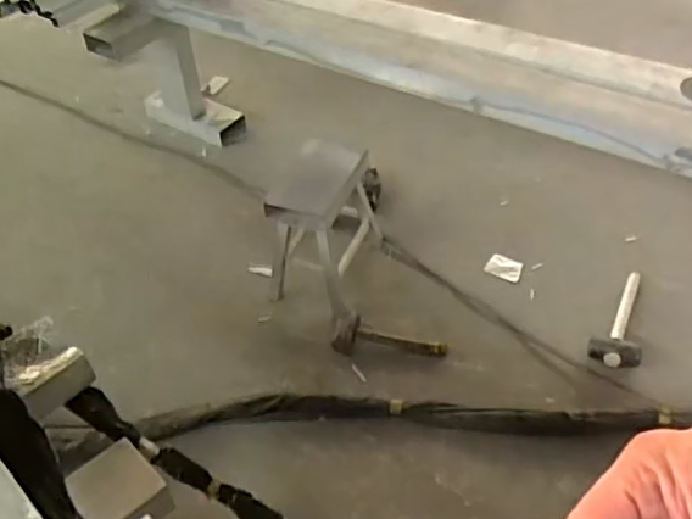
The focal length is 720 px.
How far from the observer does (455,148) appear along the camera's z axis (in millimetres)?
1902

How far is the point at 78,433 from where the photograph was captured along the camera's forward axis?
153.7 cm

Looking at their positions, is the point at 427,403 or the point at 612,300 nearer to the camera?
the point at 427,403

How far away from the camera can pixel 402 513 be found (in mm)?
1363

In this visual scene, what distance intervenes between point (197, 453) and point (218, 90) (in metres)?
1.56

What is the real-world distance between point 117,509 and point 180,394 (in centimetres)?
71.1

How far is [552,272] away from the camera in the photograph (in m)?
1.80

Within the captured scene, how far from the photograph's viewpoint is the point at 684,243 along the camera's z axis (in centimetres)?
175.2

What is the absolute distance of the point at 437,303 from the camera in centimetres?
174.1

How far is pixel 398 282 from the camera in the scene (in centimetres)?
176.9

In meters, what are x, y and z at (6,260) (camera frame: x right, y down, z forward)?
(-1.050, 0.002, 2.228)

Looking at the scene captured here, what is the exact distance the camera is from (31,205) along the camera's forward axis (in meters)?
2.25

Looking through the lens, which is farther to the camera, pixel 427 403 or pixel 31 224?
pixel 31 224

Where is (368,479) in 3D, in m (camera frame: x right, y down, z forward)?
(0.044, 0.431, 1.416)

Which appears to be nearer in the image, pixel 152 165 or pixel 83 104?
pixel 152 165

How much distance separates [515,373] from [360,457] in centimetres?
38.6

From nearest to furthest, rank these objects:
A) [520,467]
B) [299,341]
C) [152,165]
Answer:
[520,467]
[299,341]
[152,165]

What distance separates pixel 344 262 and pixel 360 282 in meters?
0.07

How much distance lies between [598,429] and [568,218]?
58.9 centimetres

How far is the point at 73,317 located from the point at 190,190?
0.54 meters

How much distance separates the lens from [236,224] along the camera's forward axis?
1.83 meters

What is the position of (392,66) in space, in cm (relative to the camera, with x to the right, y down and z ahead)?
(10.7, -44.1, 165.0)

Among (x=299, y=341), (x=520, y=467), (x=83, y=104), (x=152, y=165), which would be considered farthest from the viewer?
(x=83, y=104)
